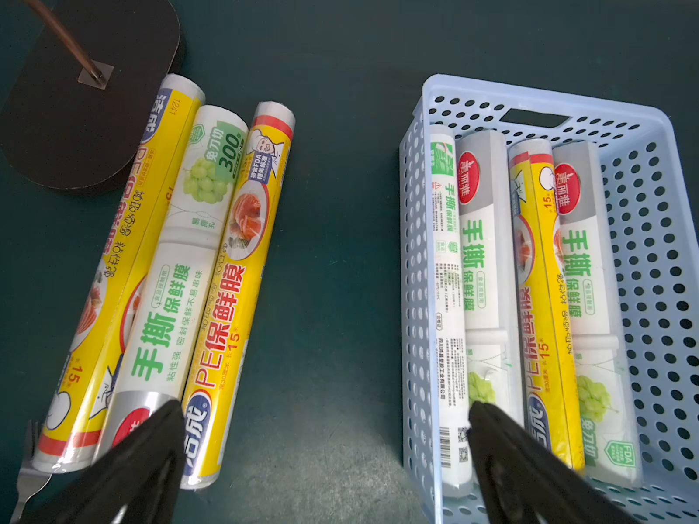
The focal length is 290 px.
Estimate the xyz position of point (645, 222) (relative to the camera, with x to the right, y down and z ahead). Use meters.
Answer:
(0.293, -0.038, 0.312)

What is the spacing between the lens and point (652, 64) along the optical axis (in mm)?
438

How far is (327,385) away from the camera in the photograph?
0.28m

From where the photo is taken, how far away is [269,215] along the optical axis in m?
0.26

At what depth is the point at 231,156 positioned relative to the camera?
25.4 cm

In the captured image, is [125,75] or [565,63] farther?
[565,63]

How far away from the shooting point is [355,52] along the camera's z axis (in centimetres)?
34.7

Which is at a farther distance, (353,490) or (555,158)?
(555,158)

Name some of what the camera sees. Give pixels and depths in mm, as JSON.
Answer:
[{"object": "basket", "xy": [597, 105], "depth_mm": 289}]

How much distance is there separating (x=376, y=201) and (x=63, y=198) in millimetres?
303

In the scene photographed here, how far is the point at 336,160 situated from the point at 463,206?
13.8 cm

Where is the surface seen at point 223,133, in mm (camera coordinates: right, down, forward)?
(-111, -106, 250)

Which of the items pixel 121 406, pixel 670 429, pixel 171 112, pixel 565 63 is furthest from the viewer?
pixel 565 63

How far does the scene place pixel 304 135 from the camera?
0.32 m

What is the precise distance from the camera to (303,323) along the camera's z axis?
0.928ft

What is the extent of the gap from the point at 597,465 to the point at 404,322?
197 mm

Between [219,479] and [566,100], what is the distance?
0.44 metres

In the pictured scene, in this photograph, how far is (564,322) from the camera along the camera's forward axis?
288 millimetres
